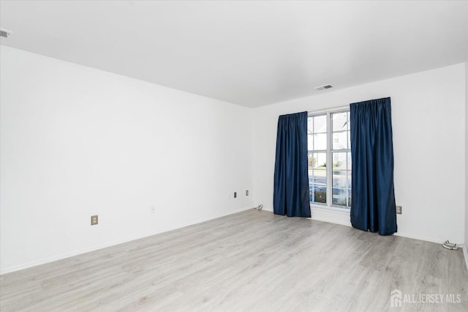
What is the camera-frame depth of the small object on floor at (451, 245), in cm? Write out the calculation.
Edges: (442, 242), (458, 248)
Actual size parallel to the image plane ≈ 22.4 cm
Size in the image = √((458 − 442)² + (248 − 242)²) = 17 px
Focal length ≈ 230 px
Distance = focal length × actual size ÷ size in the image = 230 × 22.4 ÷ 17 = 303.1 cm
